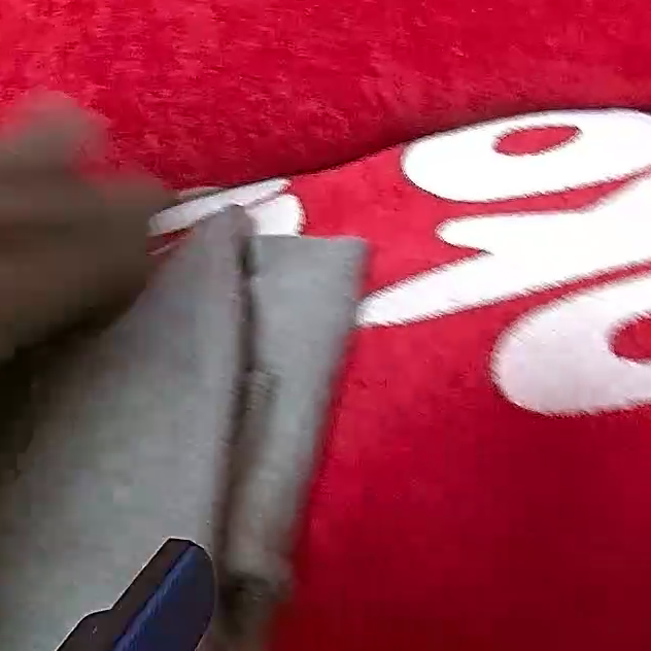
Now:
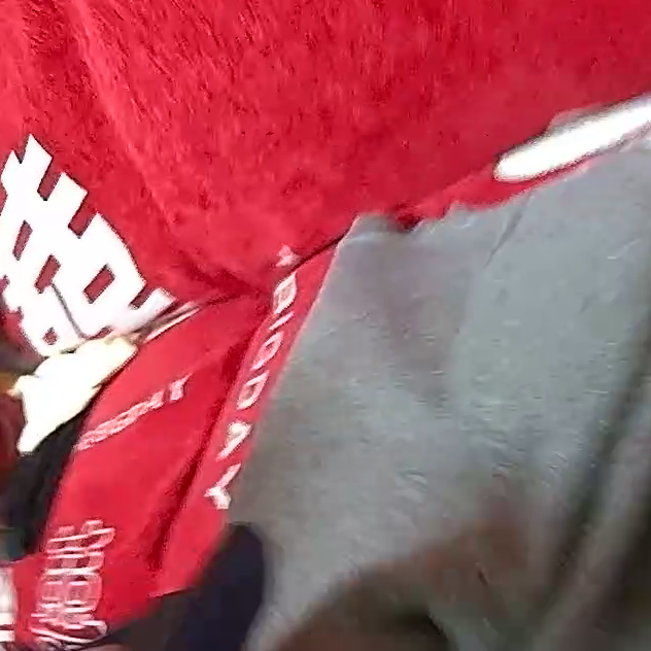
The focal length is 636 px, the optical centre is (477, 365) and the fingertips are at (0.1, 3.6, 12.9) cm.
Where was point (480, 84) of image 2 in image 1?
[124, 146]
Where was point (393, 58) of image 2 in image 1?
[62, 109]
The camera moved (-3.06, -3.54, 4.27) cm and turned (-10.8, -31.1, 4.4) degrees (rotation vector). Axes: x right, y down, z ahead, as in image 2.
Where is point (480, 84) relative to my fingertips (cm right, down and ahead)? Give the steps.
In image 1: (124, 146)
Lens distortion: too large to triangulate
Estimated depth ~ 28.2 cm
Right of the camera ~ 0.1 cm
Down from the camera ~ -13.4 cm
Offset = (right, down, depth) - fingertips = (0.1, -13.4, 28.2) - (0.1, 3.6, 12.9) = (0.0, -17.0, 15.3) cm
Between the fingers? no
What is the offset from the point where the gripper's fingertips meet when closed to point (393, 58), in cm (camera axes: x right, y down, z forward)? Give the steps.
In image 1: (62, 109)
Lens distortion: too large to triangulate
Estimated depth ~ 27.5 cm
Right of the camera ~ -4.0 cm
Down from the camera ~ -14.6 cm
Offset = (right, down, depth) - fingertips = (-4.0, -14.6, 27.5) - (0.1, 3.6, 12.9) = (-4.1, -18.2, 14.6) cm
Between the fingers? no
